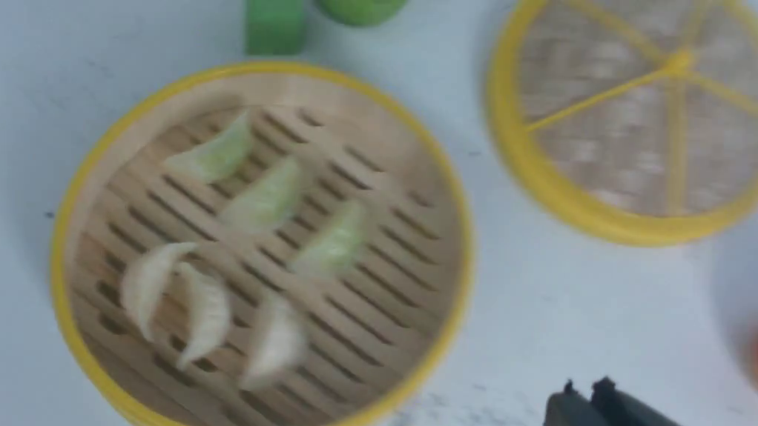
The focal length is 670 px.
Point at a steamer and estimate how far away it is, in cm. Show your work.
Pixel: (79, 326)
Endpoints: (97, 388), (427, 132)
Size in pixels = √((427 - 97)² + (388 - 132)²) = 418 px
Physical size ≈ 23.0 cm
Distance from the camera = focal length × physical size / size in pixels = 670 × 23.0 / 418 = 36.9 cm
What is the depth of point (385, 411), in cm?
34.2
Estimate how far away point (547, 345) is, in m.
0.43
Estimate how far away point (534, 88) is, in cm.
45.8
